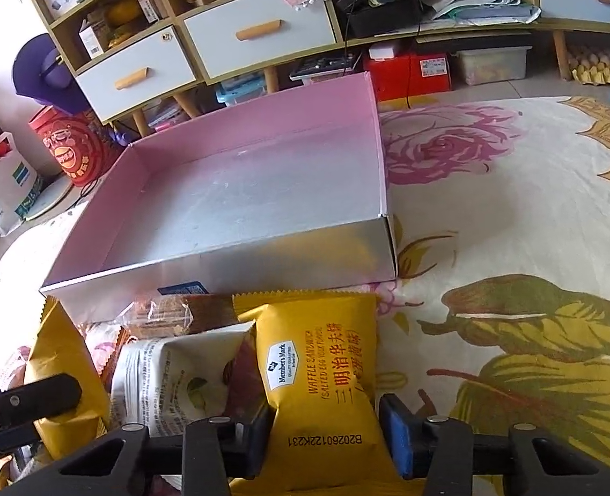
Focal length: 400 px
[request] Given the white packet located at 172,384 and the empty pink-and-silver box located at 247,207, return the one farther from the camera.
[reply] empty pink-and-silver box
[request] Given the cloth located at 542,261 and the yellow waffle sandwich packet located at 322,373, return the one farther from the camera.
[reply] cloth
[request] Given point 311,150 and point 329,75, return the one farther from the camera.
[reply] point 329,75
[request] Given point 469,252 and point 432,334, return the one farther from the camera.
[reply] point 469,252
[request] Given point 485,58 and point 233,127, return the one farther from the camera.
[reply] point 485,58
